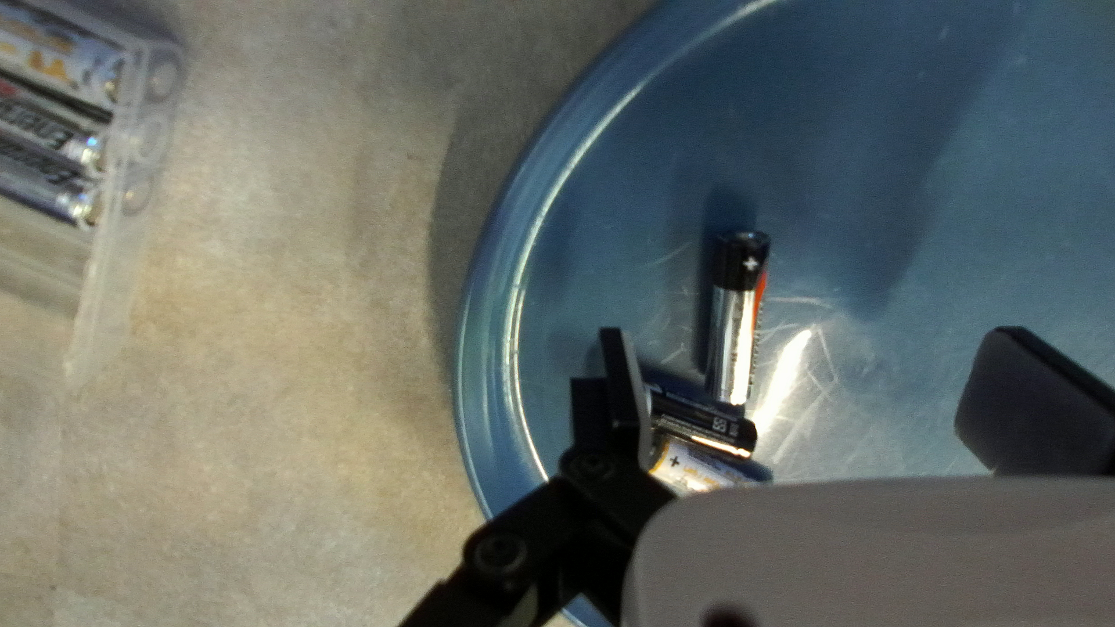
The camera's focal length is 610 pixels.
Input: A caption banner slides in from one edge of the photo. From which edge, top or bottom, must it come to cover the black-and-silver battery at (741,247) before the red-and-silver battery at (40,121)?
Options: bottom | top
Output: bottom
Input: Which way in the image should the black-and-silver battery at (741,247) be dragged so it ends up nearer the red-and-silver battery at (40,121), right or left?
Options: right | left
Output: left
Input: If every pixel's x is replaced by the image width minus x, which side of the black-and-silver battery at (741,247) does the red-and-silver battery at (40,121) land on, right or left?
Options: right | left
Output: right
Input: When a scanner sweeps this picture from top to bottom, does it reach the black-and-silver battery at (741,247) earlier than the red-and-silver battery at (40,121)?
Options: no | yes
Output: no
